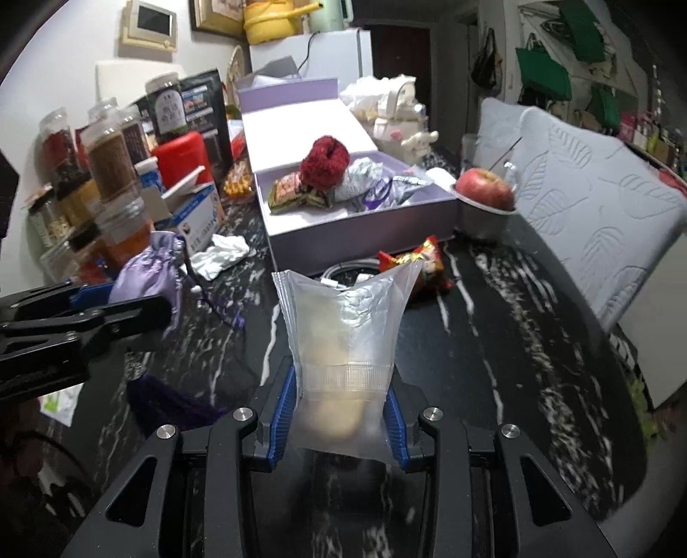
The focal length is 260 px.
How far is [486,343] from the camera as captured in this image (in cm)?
20.0

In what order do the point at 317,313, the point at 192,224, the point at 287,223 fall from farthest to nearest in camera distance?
the point at 287,223 → the point at 192,224 → the point at 317,313

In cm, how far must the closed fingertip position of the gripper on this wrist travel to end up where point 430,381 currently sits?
9.1

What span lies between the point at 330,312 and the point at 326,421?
0.137 feet

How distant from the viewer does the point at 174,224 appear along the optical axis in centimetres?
27.0

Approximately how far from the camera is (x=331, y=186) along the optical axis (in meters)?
0.352

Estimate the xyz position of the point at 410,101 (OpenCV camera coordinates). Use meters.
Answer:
(0.130, -0.347, 0.375)

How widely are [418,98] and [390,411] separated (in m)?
4.089

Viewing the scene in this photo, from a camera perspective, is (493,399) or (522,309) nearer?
(493,399)

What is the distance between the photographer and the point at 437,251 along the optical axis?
0.241 m

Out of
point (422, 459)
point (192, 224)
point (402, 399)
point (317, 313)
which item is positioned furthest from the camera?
point (192, 224)

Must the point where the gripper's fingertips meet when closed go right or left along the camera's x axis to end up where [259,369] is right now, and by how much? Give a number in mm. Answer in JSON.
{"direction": "left", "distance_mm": 64}

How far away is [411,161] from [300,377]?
1.494 feet

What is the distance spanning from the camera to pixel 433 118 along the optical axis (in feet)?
9.913

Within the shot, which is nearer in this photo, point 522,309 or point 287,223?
point 522,309

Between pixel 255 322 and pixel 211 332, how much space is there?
4.5 cm

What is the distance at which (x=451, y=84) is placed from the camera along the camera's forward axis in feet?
7.620

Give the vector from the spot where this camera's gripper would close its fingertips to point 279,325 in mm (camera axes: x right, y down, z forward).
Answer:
(-54, -7, 103)

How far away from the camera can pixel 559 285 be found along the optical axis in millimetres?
240

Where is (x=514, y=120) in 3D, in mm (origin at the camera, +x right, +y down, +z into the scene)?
(611, -600, 619)

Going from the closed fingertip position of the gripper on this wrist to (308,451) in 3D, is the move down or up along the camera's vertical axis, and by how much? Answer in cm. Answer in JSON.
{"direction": "down", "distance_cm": 6.8}

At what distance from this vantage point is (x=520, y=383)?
16.8 centimetres

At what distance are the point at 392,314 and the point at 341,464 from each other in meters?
0.114

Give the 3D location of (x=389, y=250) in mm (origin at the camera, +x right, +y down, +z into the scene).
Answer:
(57, -48, 290)

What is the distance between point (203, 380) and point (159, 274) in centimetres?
10.6

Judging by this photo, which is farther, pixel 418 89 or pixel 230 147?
pixel 418 89

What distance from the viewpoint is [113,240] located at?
23.6 cm
